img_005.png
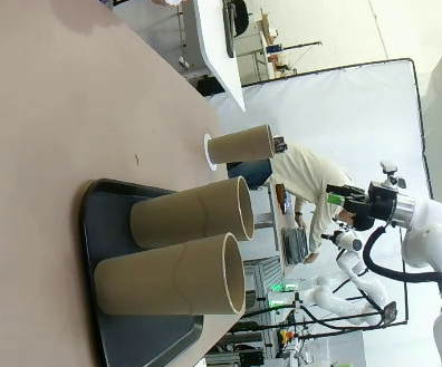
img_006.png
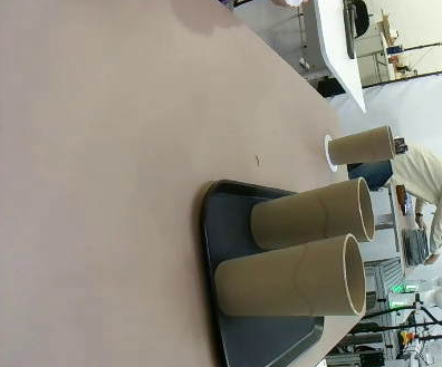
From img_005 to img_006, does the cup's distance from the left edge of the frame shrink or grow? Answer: Grow.
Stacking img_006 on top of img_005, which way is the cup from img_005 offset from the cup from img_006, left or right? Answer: Left.
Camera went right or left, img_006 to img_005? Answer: Right.
